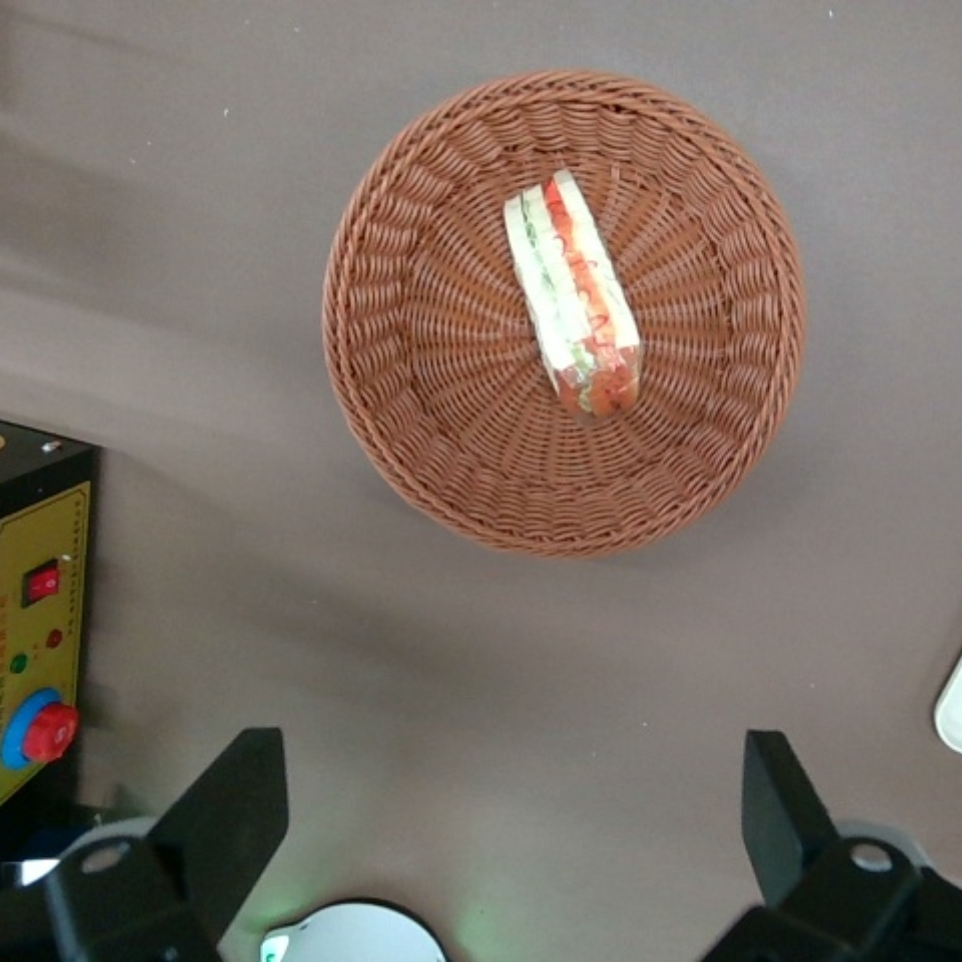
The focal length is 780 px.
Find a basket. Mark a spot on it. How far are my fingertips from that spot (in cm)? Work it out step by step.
Where the fingertips would meet: at (520, 740), depth ≈ 16.3 cm
Basket: at (445, 399), depth ≈ 52.8 cm
Ahead = object depth − fingertip depth = 52.8 − 16.3 = 36.5 cm
Right of the fingertips ≈ -7.8 cm
Down from the fingertips ≈ -11.5 cm
Total distance = √(ahead² + right² + down²) = √(36.5² + (-7.8)² + (-11.5)²) = 39.1 cm
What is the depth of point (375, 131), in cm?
49.4
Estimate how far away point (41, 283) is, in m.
0.533
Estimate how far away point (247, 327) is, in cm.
53.6
